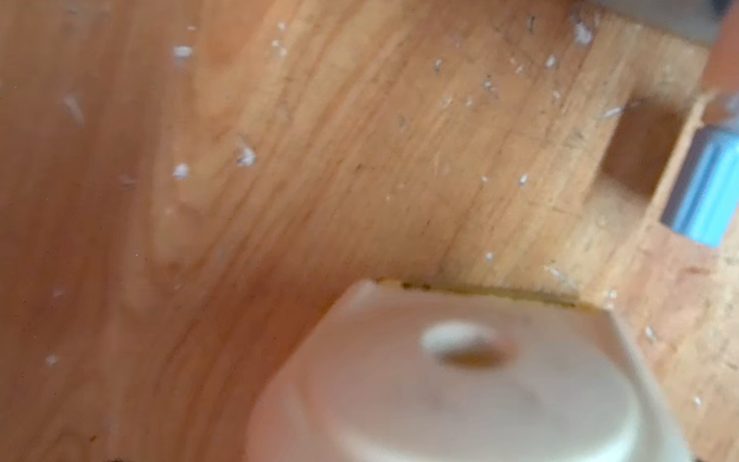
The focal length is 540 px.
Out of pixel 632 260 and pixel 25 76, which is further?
pixel 25 76

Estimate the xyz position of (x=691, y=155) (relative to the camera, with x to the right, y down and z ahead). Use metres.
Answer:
(0.059, -0.013, 0.094)

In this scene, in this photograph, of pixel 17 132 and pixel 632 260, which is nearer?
pixel 632 260

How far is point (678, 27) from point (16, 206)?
6.38 inches

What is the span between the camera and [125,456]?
15.4 cm

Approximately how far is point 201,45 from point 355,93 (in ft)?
0.129

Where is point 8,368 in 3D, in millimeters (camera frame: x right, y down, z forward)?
(-99, 34, 157)

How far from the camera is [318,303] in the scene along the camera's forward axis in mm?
133

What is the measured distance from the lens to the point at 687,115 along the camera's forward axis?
107 mm

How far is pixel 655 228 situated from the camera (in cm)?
11.3

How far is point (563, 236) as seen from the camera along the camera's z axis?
117 mm

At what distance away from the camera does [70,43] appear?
135 mm

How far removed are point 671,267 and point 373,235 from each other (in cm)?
6.6

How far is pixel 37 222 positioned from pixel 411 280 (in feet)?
0.328

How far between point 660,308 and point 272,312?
90 millimetres

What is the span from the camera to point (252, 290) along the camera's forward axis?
13.7 centimetres

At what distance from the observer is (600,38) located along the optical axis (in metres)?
0.108

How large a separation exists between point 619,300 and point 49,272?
0.143 meters

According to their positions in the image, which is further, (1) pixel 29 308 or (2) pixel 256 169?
(1) pixel 29 308

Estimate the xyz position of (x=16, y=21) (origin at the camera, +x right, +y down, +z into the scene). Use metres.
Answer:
(-0.089, -0.050, 0.137)

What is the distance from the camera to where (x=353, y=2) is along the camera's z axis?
0.386 feet
